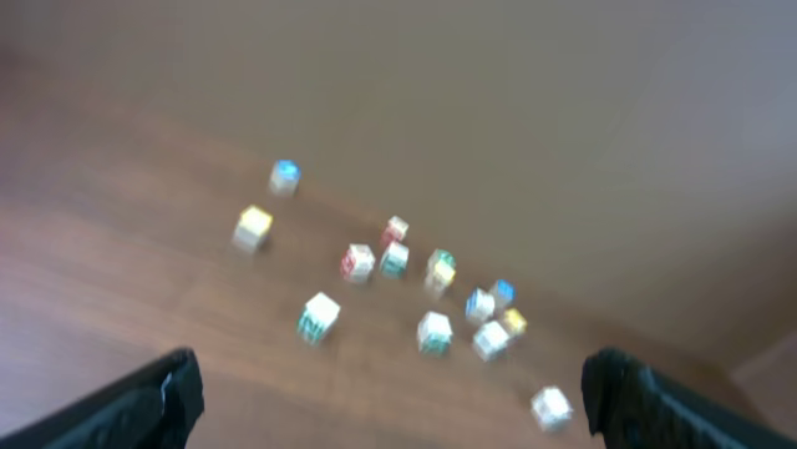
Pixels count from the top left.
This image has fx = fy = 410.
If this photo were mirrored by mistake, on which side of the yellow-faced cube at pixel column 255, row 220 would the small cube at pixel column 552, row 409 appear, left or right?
left
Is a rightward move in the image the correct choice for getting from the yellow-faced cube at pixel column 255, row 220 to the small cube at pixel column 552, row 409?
yes
